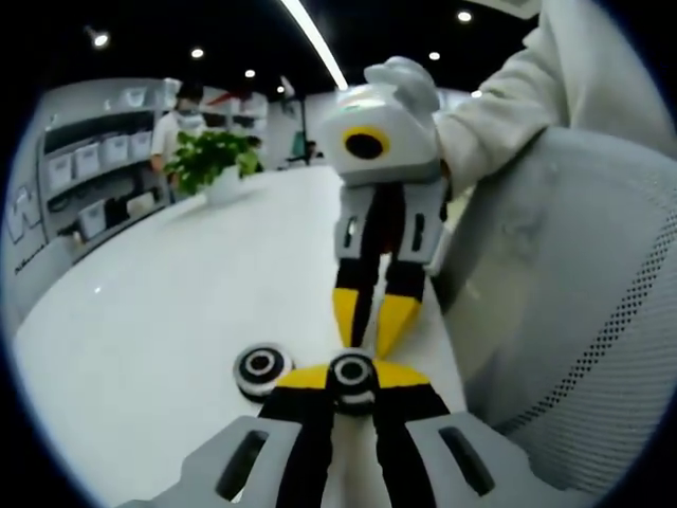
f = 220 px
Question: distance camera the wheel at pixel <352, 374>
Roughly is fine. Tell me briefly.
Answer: The camera sees the wheel at pixel <352, 374> at a depth of 12 cm.

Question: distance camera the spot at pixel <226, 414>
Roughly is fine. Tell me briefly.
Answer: The camera sees the spot at pixel <226, 414> at a depth of 10 cm.

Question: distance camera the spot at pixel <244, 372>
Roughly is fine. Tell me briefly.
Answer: The camera sees the spot at pixel <244, 372> at a depth of 12 cm.

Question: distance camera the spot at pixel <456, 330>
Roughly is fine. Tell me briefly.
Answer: The camera sees the spot at pixel <456, 330> at a depth of 18 cm.

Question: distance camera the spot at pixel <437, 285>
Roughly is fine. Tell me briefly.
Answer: The camera sees the spot at pixel <437, 285> at a depth of 24 cm.

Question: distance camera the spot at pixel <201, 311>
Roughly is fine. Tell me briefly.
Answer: The camera sees the spot at pixel <201, 311> at a depth of 20 cm.

